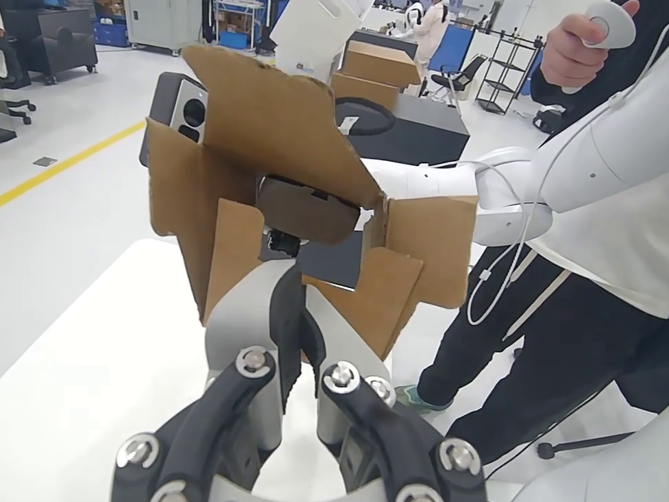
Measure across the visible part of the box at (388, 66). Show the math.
Real span: about 22.7 cm
Endpoints: (345, 55), (418, 74)
Span in pixels = sqrt((418 - 345)^2 + (74 - 55)^2) = 75 px
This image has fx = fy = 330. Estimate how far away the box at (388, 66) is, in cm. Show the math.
Distance = focal length * real span / span in pixels = 330 * 22.7 / 75 = 99.9 cm
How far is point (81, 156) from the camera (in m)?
2.34
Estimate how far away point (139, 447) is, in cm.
7.3
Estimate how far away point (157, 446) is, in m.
0.07
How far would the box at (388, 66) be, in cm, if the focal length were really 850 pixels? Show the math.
Distance = focal length * real span / span in pixels = 850 * 22.7 / 75 = 257.3 cm
